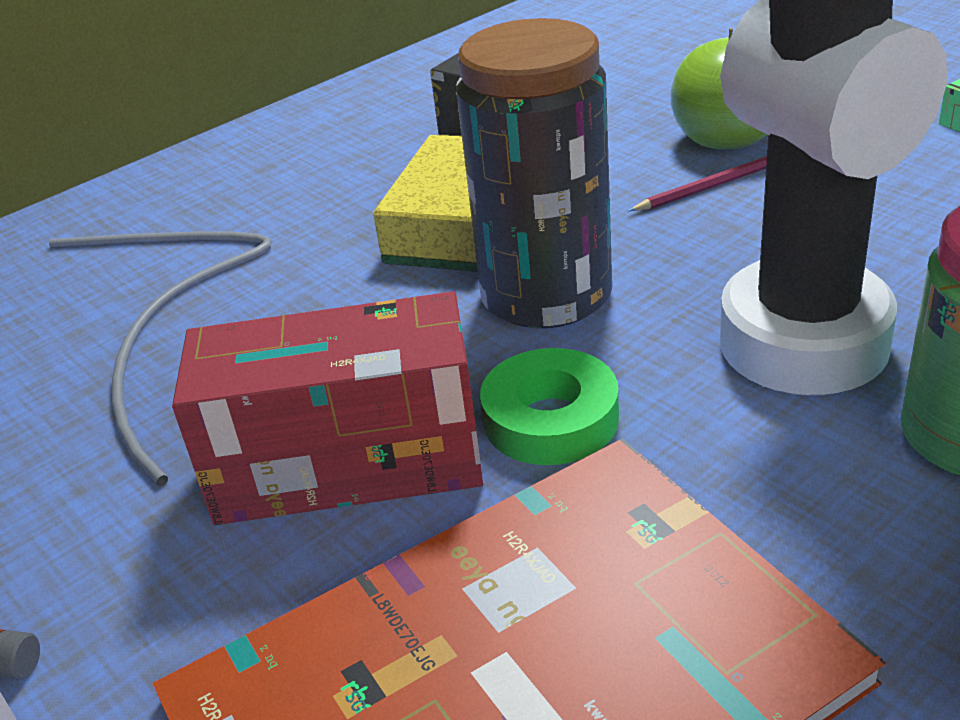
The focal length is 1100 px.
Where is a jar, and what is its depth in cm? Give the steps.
Location: (537, 169)
Opposite edges: (527, 19), (544, 327)
Apparent size = √((544 - 527)² + (327 - 19)²) = 308 px
Real size ≈ 16.3 cm
Distance = focal length × real size / apparent size = 1100 × 16.3 / 308 = 58.2 cm
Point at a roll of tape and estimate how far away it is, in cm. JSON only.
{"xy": [550, 428], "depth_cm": 52.0}
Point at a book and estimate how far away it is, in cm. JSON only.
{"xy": [549, 623], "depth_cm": 43.6}
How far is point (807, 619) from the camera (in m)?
0.425
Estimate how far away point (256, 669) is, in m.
0.432
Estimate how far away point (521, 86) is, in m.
0.526
